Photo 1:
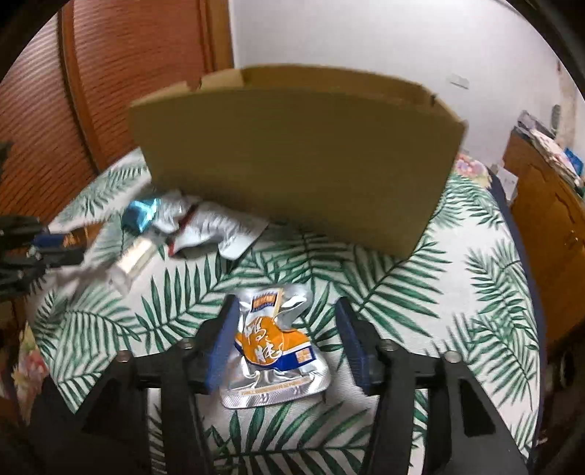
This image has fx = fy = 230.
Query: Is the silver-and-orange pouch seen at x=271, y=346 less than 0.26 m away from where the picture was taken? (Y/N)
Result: Y
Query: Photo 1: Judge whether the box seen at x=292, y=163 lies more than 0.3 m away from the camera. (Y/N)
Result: N
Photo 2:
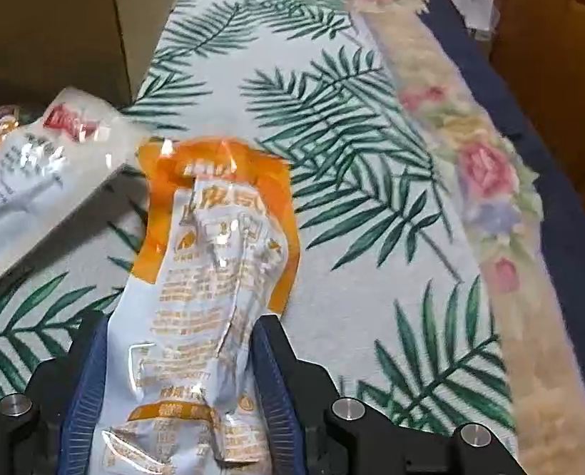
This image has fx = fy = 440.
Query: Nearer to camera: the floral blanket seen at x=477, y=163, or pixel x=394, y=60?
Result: floral blanket seen at x=477, y=163
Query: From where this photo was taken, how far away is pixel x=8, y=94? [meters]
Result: 0.226
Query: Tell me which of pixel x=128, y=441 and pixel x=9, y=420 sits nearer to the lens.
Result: pixel x=9, y=420
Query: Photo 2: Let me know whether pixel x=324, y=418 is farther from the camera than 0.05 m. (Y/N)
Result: Y
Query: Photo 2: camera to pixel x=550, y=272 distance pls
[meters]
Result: 0.546
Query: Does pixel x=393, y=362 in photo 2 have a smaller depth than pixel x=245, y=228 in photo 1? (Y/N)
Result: Y
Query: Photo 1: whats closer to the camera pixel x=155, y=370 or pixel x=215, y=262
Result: pixel x=155, y=370
